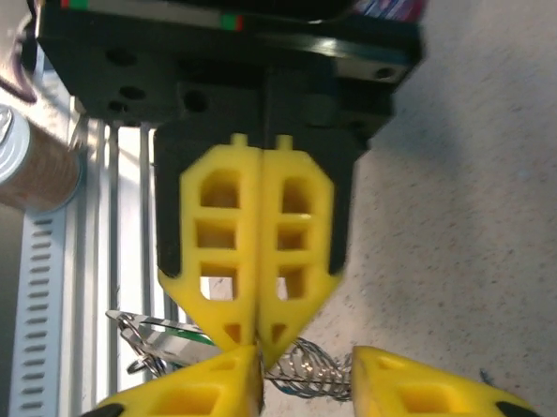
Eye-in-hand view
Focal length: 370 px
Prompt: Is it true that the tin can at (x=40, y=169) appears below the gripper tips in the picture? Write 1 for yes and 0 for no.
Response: 0

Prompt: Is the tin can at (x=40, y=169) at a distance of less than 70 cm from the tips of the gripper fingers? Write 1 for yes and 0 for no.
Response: 1

